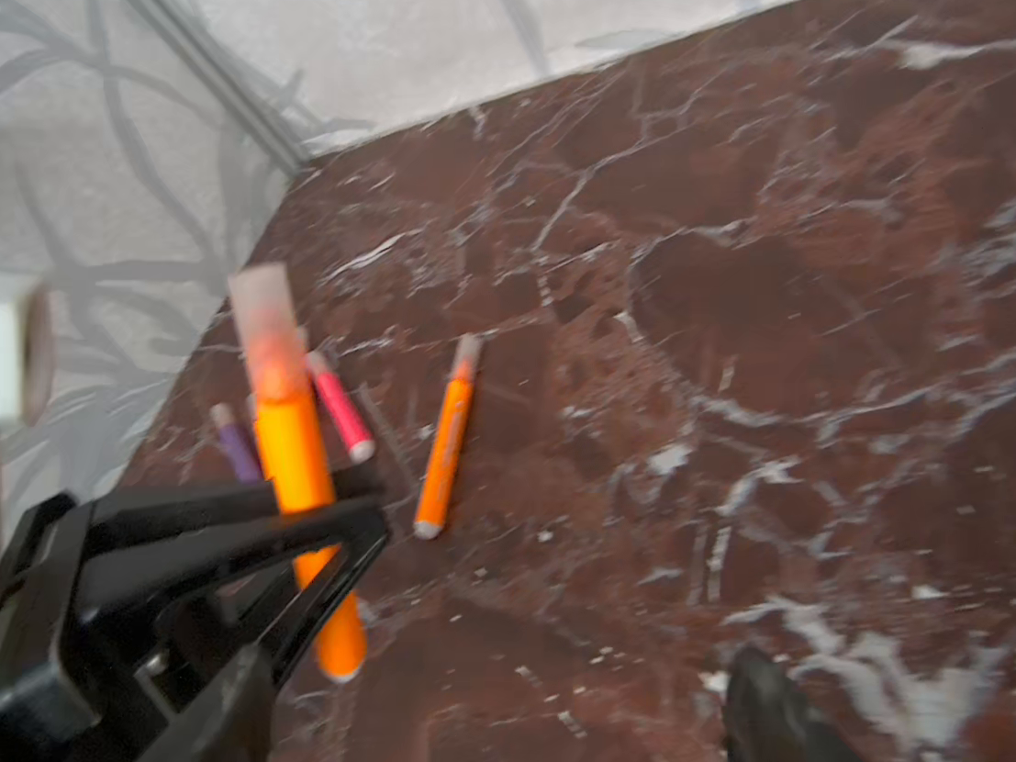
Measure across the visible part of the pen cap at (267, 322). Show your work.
Physical size: about 3.6 cm
Endpoints: (253, 267), (286, 398)
Size in pixels = sqrt((286 - 253)^2 + (398 - 267)^2) = 135 px
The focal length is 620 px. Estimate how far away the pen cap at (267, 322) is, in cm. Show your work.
Depth = focal length * physical size / size in pixels = 620 * 3.6 / 135 = 16.5 cm
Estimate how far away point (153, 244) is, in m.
0.713
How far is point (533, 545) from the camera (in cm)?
33.9
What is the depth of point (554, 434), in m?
0.373
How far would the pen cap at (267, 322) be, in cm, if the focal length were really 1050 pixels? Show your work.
Depth = focal length * physical size / size in pixels = 1050 * 3.6 / 135 = 28.0 cm
